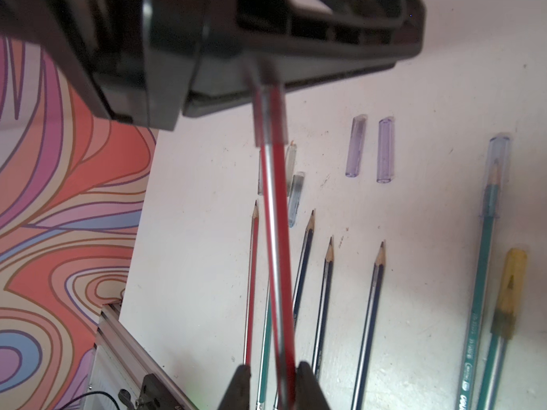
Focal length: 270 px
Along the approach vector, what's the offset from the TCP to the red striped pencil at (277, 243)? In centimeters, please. 0.7 centimeters.
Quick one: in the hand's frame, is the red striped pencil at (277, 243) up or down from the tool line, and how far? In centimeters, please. 4.7 centimeters up.
